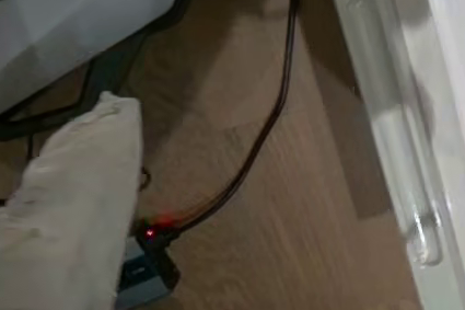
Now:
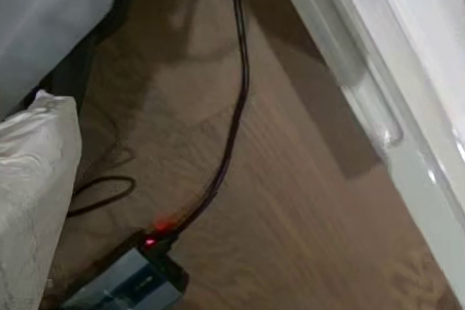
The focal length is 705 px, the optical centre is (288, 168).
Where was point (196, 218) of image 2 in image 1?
[202, 221]
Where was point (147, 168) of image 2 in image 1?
[164, 161]
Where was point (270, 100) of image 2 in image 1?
[302, 125]
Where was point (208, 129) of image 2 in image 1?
[233, 138]
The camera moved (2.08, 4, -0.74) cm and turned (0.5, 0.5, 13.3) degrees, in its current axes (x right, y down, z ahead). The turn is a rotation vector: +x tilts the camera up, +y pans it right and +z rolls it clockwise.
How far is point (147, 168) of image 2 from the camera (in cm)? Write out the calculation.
In image 1: (164, 161)
Lens distortion: small
Corrected for the turn = (164, 161) rotated by (-0.5, -0.5, -13.3) degrees = (160, 197)
Disparity in y = 197 - 168 = 29 px
Pixels from centre = 197 - 168 = 29 px
Depth = (focal length * move down - pixels from centre * move ahead) / disparity = (705 * 4 - 29 * (-0.74)) / 29 = (2820 - (-21.46)) / 29 = 2841.46 / 29 = 98.0 cm
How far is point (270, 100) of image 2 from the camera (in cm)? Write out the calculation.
In image 1: (302, 125)
Lens distortion: small
Corrected for the turn = (302, 125) rotated by (-0.5, -0.5, -13.3) degrees = (286, 130)
Disparity in y = 130 - 100 = 30 px
Pixels from centre = 130 - 168 = -38 px
Depth = (focal length * move down - pixels from centre * move ahead) / disparity = (705 * 4 - (-38) * (-0.74)) / 30 = (2820 - 28.12) / 30 = 2791.88 / 30 = 93.1 cm
